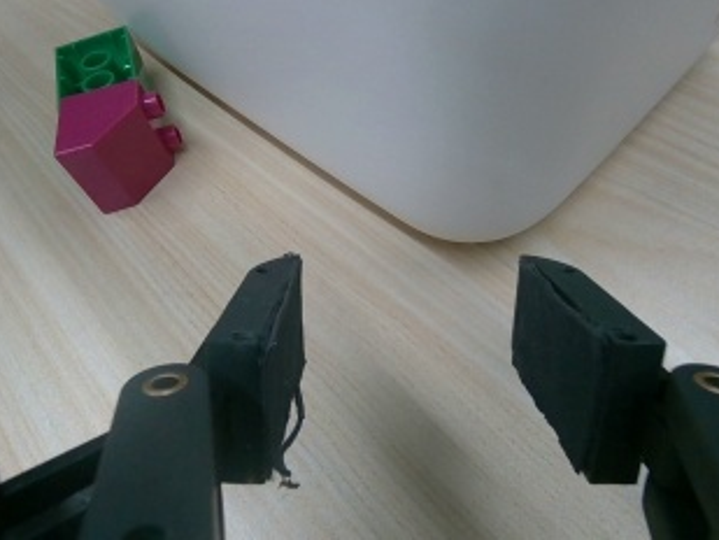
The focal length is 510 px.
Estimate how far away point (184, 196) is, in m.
0.192
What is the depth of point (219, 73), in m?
0.184
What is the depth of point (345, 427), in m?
0.138
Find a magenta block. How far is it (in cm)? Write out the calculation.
Position in the image: (115, 152)
Edges: (73, 174), (159, 99)
Span in pixels = √((159 − 73)² + (174 − 99)²) = 114 px
Physical span ≈ 4.0 cm
Depth = focal length × physical span / span in pixels = 510 × 4.0 / 114 = 17.9 cm
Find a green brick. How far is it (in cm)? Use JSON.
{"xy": [98, 61], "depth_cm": 21.5}
